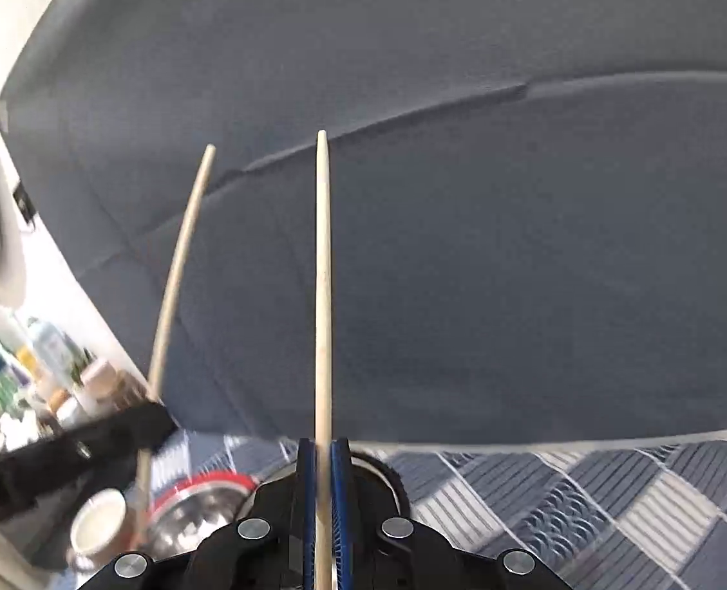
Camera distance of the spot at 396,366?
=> Roughly 35.3 centimeters.
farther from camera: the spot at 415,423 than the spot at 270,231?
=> Yes.
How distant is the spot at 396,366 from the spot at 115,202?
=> Roughly 33.6 centimeters.
